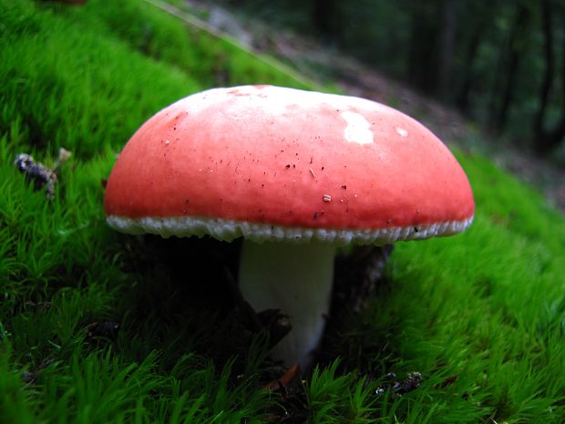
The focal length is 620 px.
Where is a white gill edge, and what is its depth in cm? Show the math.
Position in the image: (279, 232)
Endpoints: (109, 223), (465, 229)
Span in the image = sqrt((465 - 109)^2 + (229 - 223)^2) = 356 px
Real span: about 7.0 cm
Depth = focal length * real span / span in the image = 620 * 7.0 / 356 = 12.2 cm
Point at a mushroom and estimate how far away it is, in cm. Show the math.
Position in the image: (288, 190)
Endpoints: (110, 176), (471, 201)
Span in the image = sqrt((471 - 110)^2 + (201 - 176)^2) = 362 px
Real span: about 7.5 cm
Depth = focal length * real span / span in the image = 620 * 7.5 / 362 = 12.8 cm
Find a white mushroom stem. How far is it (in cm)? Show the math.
Position in the image: (290, 291)
Endpoints: (275, 243), (311, 363)
Span in the image = sqrt((311 - 275)^2 + (363 - 243)^2) = 125 px
Real span: about 3.3 cm
Depth = focal length * real span / span in the image = 620 * 3.3 / 125 = 16.4 cm
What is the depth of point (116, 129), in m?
0.20
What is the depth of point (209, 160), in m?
0.12
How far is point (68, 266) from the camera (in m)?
0.16
